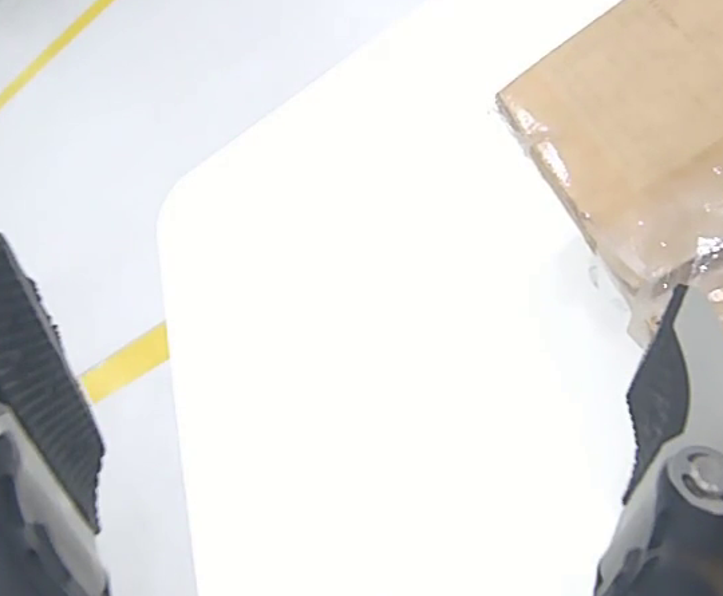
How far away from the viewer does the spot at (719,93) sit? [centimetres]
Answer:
23.6 cm.
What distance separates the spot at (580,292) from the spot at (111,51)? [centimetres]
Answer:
215.0 cm.
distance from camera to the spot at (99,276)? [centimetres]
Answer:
175.2 cm.
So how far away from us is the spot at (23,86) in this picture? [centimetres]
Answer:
241.0 cm.
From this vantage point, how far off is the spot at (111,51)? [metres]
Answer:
2.120 m.
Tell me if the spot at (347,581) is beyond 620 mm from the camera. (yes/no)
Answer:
No.
